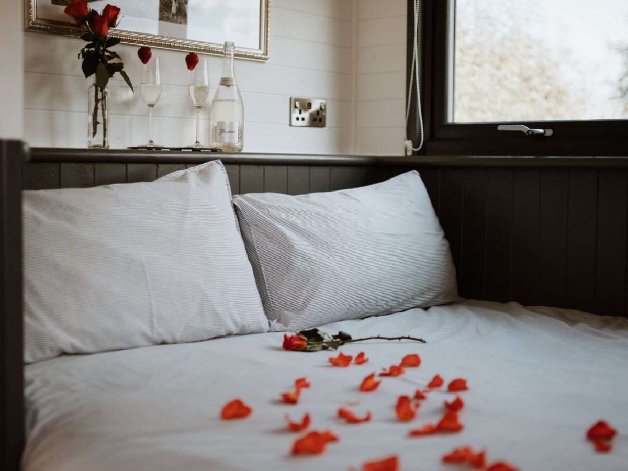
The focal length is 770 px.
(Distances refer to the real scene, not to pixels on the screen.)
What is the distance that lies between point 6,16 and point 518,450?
953mm

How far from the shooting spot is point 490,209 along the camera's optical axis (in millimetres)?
2312

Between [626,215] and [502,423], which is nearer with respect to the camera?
[502,423]

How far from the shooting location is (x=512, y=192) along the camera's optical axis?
7.42 ft

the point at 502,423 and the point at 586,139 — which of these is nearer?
the point at 502,423

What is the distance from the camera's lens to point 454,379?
141 cm

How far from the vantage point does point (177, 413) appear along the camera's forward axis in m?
1.21

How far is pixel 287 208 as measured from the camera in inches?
79.2

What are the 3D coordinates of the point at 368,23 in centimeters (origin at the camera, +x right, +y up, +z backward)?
(19, 76, -276)

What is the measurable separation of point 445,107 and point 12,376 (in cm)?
180

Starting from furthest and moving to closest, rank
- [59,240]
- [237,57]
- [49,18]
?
[237,57], [49,18], [59,240]

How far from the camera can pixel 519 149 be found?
239cm

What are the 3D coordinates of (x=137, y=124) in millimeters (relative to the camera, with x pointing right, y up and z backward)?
(-506, 317, -2228)

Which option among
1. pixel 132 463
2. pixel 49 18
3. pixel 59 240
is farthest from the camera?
pixel 49 18

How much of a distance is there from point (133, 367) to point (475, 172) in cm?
129

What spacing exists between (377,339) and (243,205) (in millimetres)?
502

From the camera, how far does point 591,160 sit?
2.08 meters

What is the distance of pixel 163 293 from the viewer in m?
1.65

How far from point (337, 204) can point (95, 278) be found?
73 cm

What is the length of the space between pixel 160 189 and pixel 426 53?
121 cm

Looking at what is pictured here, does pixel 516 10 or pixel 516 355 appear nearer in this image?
pixel 516 355

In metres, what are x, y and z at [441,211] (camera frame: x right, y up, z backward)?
(0.40, 0.08, -2.43)

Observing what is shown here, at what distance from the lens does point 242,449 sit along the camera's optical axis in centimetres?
107
